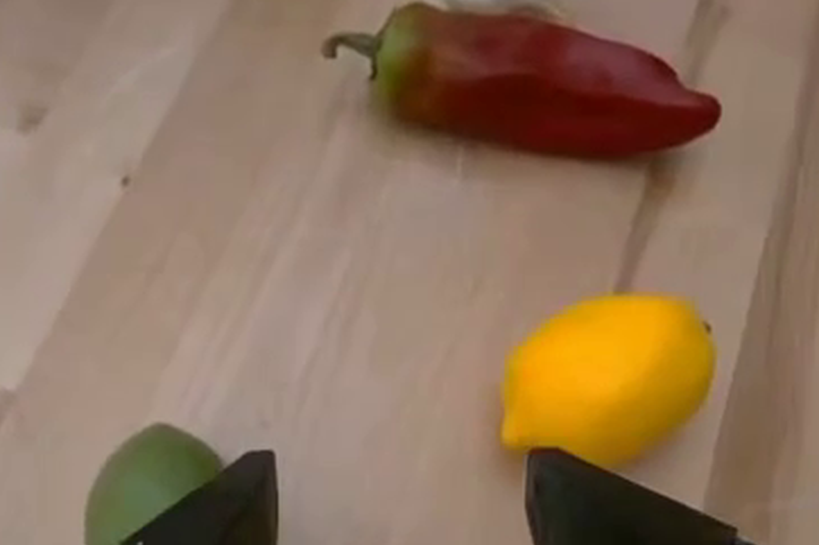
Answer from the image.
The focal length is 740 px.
Q: Does the green lime lie within pixel columns width / 2 to width?
a: no
b: yes
A: a
Q: Sweeping across the image from its right edge, which of the green lime or the red pepper at (516, 82) would the gripper draw level with first?
a: the green lime
b: the red pepper
A: b
Q: Treated as a south-up map, would the green lime lie to the south of the lemon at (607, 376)?
a: no
b: yes
A: a
Q: Is a small leftward camera yaw a good way to centre the lemon?
a: no
b: yes
A: a
